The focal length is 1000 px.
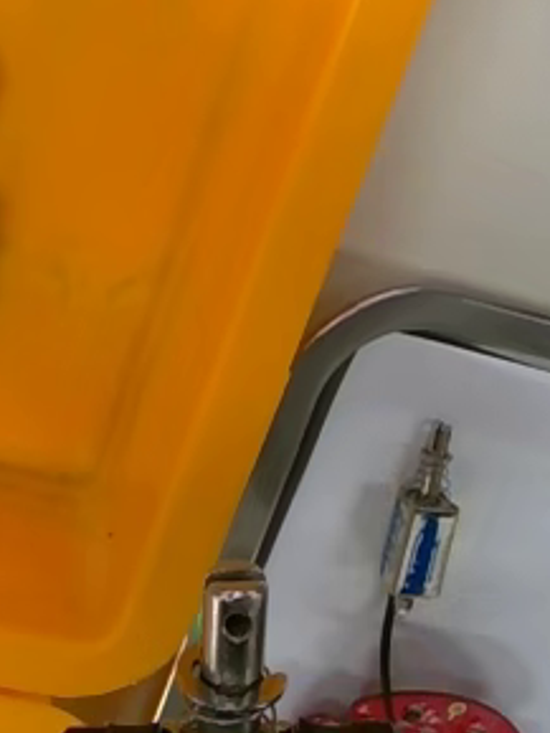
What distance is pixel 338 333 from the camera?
254 mm

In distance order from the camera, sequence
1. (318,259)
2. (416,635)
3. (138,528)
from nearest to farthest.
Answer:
(318,259) < (138,528) < (416,635)

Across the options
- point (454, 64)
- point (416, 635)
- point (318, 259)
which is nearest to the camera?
point (318, 259)

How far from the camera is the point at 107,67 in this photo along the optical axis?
0.244 m

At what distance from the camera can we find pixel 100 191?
0.845ft

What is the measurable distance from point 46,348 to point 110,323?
0.019m

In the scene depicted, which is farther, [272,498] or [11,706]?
[272,498]

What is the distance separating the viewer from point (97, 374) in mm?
278

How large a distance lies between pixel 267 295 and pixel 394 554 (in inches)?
5.08

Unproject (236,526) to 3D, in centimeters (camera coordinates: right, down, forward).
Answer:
(-1.1, 4.3, 27.5)

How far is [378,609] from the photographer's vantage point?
32.9 centimetres

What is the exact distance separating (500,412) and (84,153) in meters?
0.147

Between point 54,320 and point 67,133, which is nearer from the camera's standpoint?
point 67,133

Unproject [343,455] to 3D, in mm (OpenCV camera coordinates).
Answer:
(20, 26, 303)

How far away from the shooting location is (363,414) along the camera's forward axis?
0.298 metres

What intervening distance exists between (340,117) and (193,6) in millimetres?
71

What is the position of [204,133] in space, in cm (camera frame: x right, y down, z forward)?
(-1.9, -6.1, 25.5)

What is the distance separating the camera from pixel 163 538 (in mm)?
227

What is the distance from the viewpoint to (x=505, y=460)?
316 millimetres

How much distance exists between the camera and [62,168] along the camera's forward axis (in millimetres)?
253

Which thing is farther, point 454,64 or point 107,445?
point 107,445

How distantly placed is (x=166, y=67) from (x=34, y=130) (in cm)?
3.7
